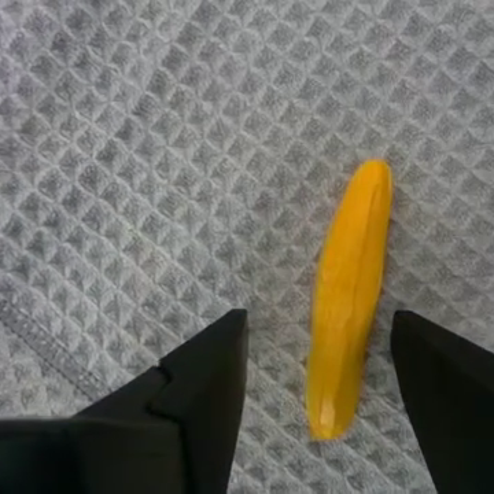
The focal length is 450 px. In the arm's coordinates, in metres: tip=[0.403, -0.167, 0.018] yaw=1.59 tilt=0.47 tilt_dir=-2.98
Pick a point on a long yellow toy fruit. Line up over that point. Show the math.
Long yellow toy fruit: pixel (346, 298)
Where the gripper would land: (321, 329)
Gap right in the picture ≈ 0.006 m
Gap up in the picture ≈ 0.007 m
Picture right, in the arm's axes = (cos(yaw), sin(yaw)) = (cos(1.59), sin(1.59)) = (-0.019, 1.000)
Picture up, in the arm's axes = (-sin(yaw), cos(yaw)) = (-1.000, -0.019)
Move = gap right · picture right + gap up · picture up = 0.006 · (-0.019, 1.000) + 0.007 · (-1.000, -0.019) = (-0.007, 0.006) m
Goal = tip + move = (0.403, -0.167) + (-0.007, 0.006) = (0.396, -0.161) m
Length of the move = √((-0.007)² + 0.006²) = 0.009 m
Lined up before moving (within 0.02 m)? 0.009 < 0.02, so yes
